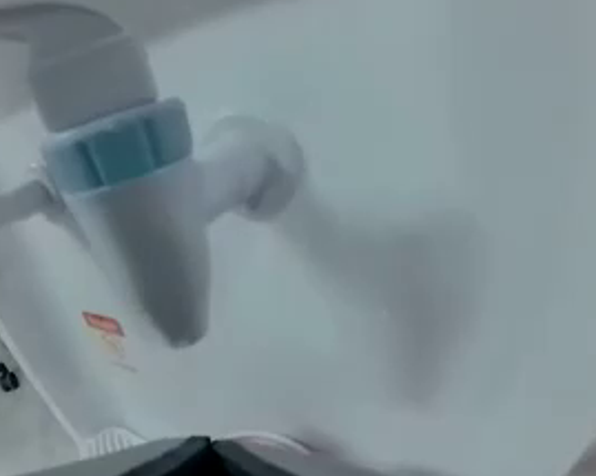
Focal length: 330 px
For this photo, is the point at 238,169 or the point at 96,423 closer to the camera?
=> point at 238,169
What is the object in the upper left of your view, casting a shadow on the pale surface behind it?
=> A water dispenser tap
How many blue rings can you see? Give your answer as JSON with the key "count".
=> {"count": 1}
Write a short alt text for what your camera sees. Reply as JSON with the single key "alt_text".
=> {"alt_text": "Tilted close-up of a white dispenser tap with a blue ring, casting a soft shadow on a pale panel with a small red and white label."}
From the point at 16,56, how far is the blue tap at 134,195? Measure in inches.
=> 4.5
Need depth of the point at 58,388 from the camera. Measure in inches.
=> 7.2
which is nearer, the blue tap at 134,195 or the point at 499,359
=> blue tap at 134,195
